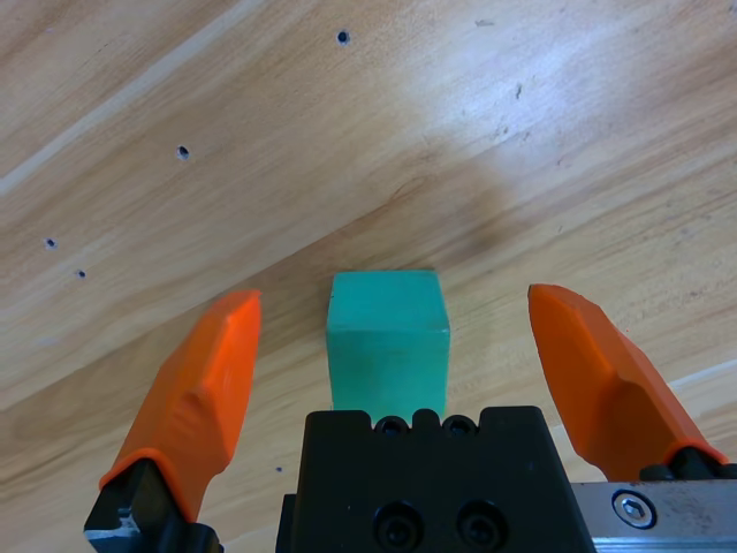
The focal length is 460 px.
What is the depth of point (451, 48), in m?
0.141
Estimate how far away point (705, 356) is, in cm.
19.9
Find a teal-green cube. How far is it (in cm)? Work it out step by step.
Position in the image: (387, 317)
Edge pixels: (327, 346), (449, 346)
Size in pixels = 449 - 327 = 122 px
Physical size ≈ 4.0 cm
Depth = focal length * physical size / size in pixels = 460 * 4.0 / 122 = 15.1 cm
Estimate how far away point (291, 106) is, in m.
0.150
